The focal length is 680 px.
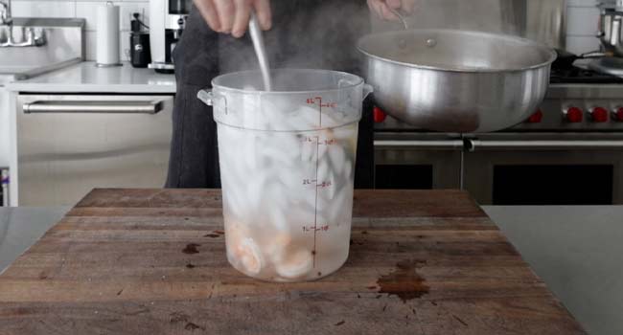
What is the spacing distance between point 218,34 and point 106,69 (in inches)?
43.6

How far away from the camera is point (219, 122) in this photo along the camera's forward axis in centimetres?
69

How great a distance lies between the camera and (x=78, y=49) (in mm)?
2266

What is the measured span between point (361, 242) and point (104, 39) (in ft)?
5.39

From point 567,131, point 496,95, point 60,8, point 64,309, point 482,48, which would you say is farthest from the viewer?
point 60,8

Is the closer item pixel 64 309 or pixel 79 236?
pixel 64 309

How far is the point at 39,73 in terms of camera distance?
1934mm

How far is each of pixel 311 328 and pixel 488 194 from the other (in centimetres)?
141

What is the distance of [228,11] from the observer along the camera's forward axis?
72cm

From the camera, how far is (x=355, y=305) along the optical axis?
2.00 ft

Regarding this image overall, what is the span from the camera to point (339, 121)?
26.3 inches

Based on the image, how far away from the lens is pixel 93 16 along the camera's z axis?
2.29 metres

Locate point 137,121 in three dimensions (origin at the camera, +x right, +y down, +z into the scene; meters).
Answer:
(-0.47, -0.13, 1.84)

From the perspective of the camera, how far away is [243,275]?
68 cm

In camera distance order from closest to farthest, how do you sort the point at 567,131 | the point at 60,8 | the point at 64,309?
1. the point at 64,309
2. the point at 567,131
3. the point at 60,8

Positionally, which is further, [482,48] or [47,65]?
[47,65]

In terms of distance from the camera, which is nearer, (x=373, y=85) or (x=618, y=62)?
(x=373, y=85)

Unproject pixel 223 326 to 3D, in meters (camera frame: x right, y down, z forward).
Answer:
(-0.07, 0.13, 0.57)

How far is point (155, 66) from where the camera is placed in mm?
2027

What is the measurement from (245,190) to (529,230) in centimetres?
43

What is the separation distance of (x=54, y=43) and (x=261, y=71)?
5.68 feet

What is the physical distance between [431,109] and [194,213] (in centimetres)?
33

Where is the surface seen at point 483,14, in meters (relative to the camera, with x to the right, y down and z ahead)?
(0.57, -0.50, 2.23)
